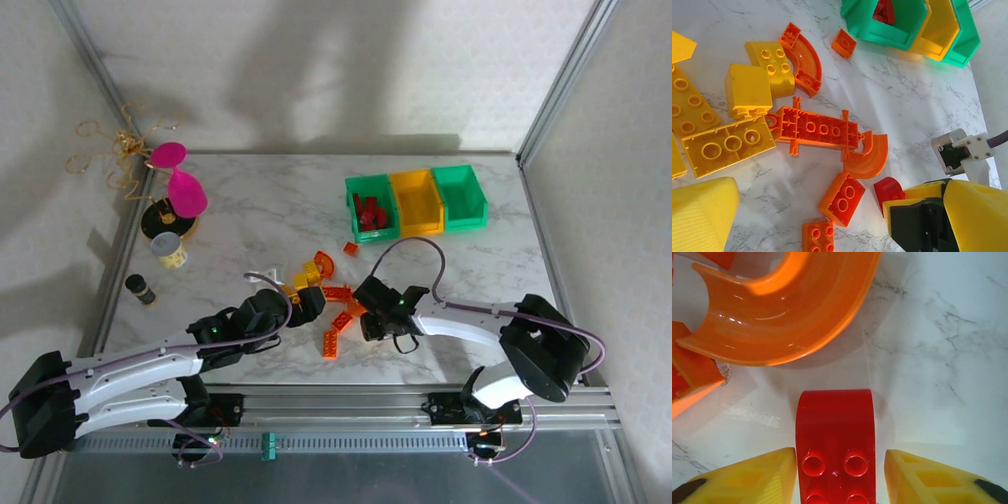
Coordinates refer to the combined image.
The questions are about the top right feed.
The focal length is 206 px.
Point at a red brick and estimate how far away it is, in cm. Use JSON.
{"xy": [888, 190], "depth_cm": 26.6}
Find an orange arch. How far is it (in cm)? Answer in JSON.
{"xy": [869, 158], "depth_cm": 26.4}
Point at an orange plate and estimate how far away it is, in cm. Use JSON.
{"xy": [816, 129], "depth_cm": 21.9}
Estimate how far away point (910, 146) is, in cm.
34.5
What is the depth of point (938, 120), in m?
0.426
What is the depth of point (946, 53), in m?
0.426
